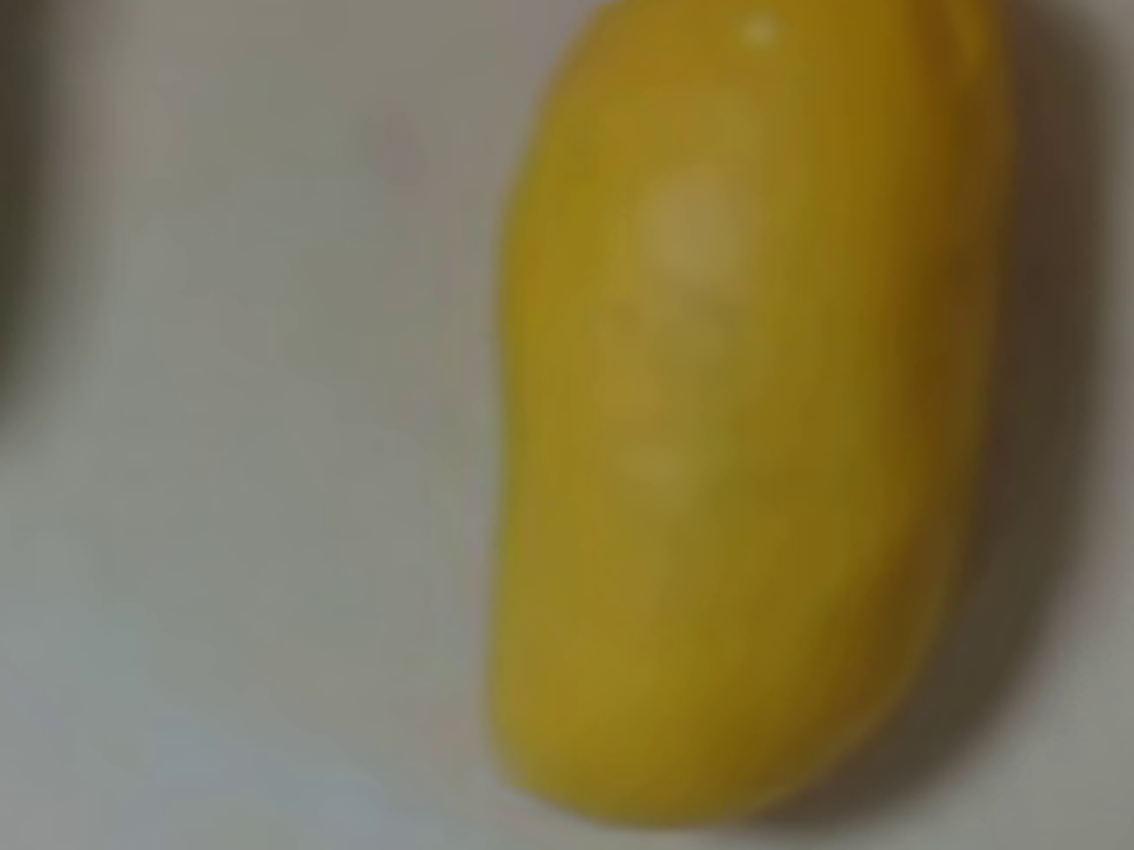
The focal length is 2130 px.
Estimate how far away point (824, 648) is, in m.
0.252
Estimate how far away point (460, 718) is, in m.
0.306
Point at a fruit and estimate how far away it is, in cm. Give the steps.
Location: (757, 236)
Edges: (503, 326), (988, 364)
Size in pixels = sqrt((988 - 503)^2 + (364 - 326)^2) = 486 px
Real size ≈ 5.9 cm
Depth = focal length * real size / size in pixels = 2130 * 5.9 / 486 = 25.9 cm
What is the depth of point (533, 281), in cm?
25.6
